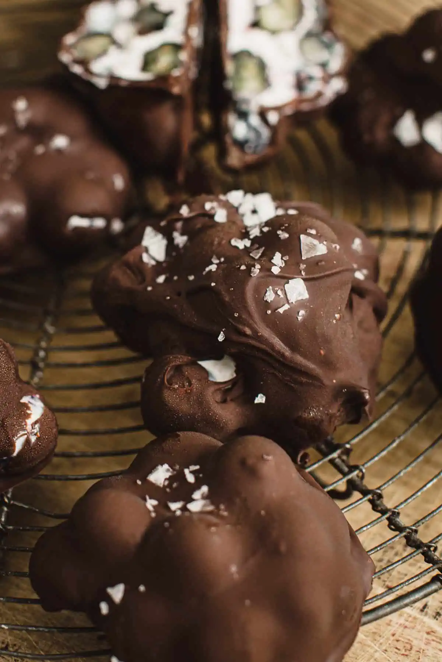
### Give me the width of the greenish blueberry at x=248, y=75, please. Report lengths in m.
0.011m.

### I'm curious how wide the dark chocolate coating at x=259, y=341 is. Report lengths in m.
0.057m.

### How long is the blueberry inside chocolate at x=250, y=131 please? Report lengths in m.
0.012m.

